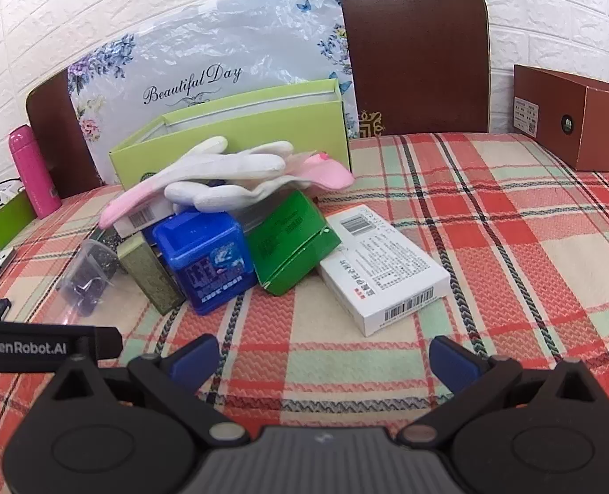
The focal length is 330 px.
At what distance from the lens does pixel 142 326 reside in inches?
8.78

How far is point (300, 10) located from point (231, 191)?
32.5cm

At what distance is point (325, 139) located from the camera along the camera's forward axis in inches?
12.39

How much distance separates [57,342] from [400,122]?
0.476 metres

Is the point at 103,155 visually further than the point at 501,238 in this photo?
Yes

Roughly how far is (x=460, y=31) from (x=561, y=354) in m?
0.430

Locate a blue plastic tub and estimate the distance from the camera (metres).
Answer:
(207, 258), 0.203 metres

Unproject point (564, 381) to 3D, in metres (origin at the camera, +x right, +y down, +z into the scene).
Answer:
(0.070, 0.036, 0.062)

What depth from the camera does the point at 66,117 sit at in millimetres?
465

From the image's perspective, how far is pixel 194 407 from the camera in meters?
0.064

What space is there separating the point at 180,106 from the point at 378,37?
1.018 ft

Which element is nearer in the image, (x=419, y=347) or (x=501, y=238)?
(x=419, y=347)

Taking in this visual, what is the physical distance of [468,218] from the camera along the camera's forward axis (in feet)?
0.869

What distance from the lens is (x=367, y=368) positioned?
0.170 meters

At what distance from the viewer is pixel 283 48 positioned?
1.303 feet

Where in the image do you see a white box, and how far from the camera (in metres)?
(383, 271), 0.203 metres

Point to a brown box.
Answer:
(595, 121)

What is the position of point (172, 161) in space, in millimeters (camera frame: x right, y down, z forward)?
(-147, -96, 336)

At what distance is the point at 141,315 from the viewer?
233mm

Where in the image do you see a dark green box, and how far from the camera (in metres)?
(291,245), 0.217 metres

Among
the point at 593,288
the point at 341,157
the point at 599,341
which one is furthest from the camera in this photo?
the point at 341,157

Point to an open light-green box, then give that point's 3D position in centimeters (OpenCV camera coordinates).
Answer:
(233, 130), at (-7.2, -11.7, 31.2)
